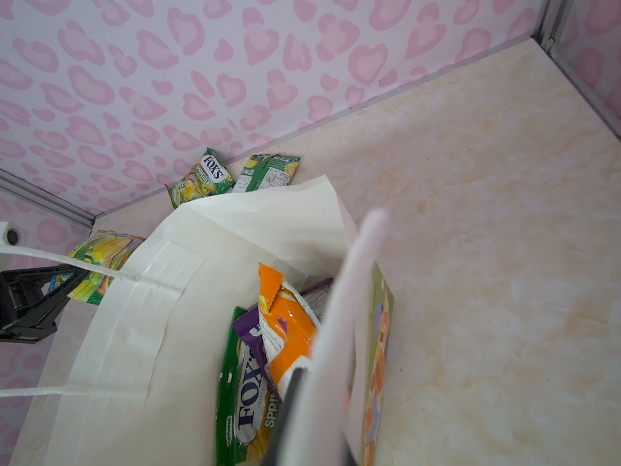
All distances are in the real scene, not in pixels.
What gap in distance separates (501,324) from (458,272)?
0.069 m

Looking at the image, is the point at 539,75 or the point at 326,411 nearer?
the point at 326,411

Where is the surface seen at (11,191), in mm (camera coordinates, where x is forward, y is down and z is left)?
(654, -100, 767)

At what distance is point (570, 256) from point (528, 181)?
10.4 centimetres

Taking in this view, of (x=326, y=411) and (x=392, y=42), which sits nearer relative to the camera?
(x=326, y=411)

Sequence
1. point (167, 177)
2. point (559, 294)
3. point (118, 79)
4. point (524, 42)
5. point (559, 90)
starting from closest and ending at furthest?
point (559, 294)
point (559, 90)
point (524, 42)
point (118, 79)
point (167, 177)

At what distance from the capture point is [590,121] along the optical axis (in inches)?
13.97

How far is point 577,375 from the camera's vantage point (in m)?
0.264

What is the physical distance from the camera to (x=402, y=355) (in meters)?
0.328

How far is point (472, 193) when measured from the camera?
37.6cm

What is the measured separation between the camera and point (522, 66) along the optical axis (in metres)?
0.427

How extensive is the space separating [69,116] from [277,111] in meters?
0.436

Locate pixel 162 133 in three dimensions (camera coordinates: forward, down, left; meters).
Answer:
(0.589, -0.212, 0.339)

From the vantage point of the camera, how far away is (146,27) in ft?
1.390

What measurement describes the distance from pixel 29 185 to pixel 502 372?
1.071 meters

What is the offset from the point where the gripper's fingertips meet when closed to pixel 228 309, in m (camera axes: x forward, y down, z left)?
(0.176, 0.024, 0.083)

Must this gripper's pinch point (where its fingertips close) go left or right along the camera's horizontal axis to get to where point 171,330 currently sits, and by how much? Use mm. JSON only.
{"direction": "left", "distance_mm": 118}

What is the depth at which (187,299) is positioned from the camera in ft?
0.758

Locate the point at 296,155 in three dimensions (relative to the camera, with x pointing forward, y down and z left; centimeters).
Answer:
(54.8, -15.2, 3.0)

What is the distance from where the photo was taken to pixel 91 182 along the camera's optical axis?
694 mm

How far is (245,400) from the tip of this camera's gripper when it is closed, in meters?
0.221

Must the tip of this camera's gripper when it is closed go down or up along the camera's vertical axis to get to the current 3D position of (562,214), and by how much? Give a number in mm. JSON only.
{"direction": "up", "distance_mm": 72}

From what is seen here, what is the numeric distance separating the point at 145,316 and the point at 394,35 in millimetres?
538

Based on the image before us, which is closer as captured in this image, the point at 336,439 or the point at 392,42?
the point at 336,439

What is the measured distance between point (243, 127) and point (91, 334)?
501 millimetres

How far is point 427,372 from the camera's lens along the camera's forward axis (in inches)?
12.25

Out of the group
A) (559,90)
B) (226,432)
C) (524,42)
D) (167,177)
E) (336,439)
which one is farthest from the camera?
(167,177)
